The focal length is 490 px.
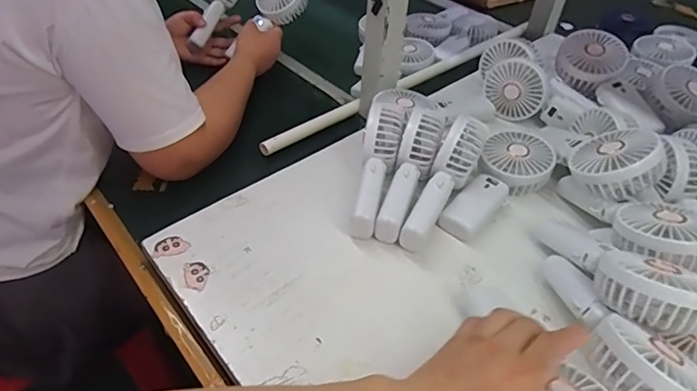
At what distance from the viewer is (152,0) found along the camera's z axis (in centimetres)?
54.3

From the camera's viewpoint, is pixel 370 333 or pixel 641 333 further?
pixel 370 333

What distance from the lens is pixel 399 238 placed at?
0.56 meters

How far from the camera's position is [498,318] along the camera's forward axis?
0.40 meters

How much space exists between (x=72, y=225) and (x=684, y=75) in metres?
0.86

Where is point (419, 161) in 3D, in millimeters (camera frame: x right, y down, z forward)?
(84, -41, 603)

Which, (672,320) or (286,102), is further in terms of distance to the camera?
(286,102)

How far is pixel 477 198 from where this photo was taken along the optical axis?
596 millimetres

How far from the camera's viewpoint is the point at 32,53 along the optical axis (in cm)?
47.7

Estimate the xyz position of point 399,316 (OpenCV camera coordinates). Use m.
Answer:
(0.049, 0.120, 0.500)

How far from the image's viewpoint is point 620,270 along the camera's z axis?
449 mm

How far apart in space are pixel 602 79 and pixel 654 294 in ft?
1.36

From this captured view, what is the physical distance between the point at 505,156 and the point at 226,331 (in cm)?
40.0

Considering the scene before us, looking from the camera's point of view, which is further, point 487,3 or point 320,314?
point 487,3

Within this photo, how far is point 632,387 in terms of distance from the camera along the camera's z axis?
38.9cm

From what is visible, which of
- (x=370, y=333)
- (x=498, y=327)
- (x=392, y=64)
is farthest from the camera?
(x=392, y=64)

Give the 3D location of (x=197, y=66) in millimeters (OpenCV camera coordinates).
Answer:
(-281, -240, 895)

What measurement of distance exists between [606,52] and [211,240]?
2.005 ft

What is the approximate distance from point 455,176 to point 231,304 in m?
0.29

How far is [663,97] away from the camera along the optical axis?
2.395 ft

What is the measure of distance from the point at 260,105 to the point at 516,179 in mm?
426

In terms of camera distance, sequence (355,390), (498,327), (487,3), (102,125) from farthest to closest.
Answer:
(487,3) → (102,125) → (498,327) → (355,390)

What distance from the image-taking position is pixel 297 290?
1.679 feet
